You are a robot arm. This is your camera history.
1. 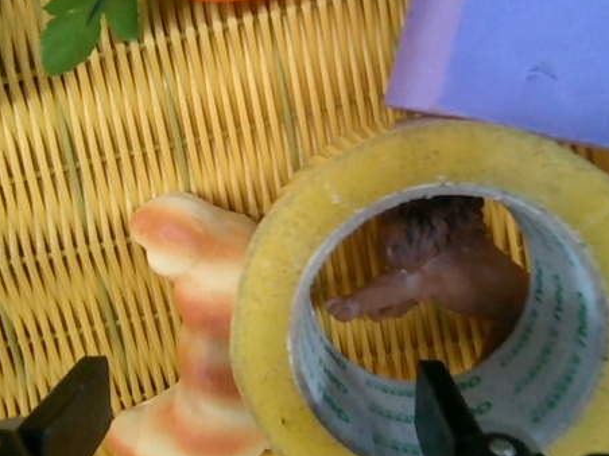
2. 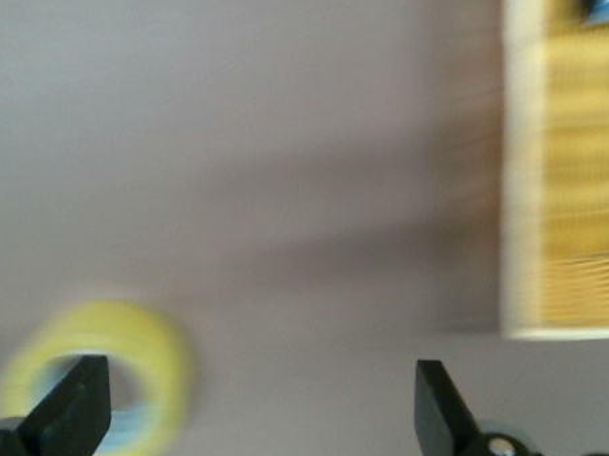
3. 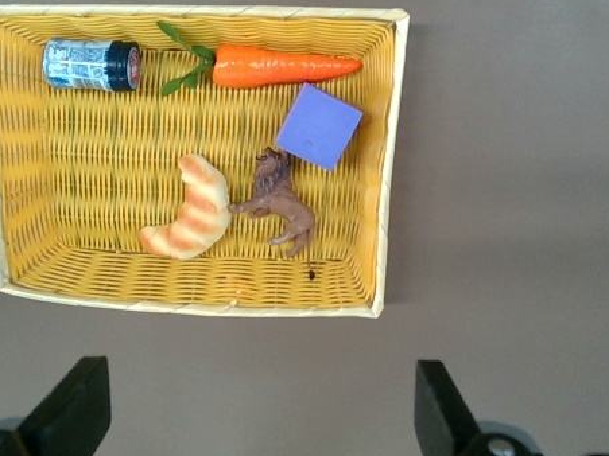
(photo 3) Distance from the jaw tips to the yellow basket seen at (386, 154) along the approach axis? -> about 315 mm
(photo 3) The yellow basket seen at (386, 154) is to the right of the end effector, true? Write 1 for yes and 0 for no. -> 1
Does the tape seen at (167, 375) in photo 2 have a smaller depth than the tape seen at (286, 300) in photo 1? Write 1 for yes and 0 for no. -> 0
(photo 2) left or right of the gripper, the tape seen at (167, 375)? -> left
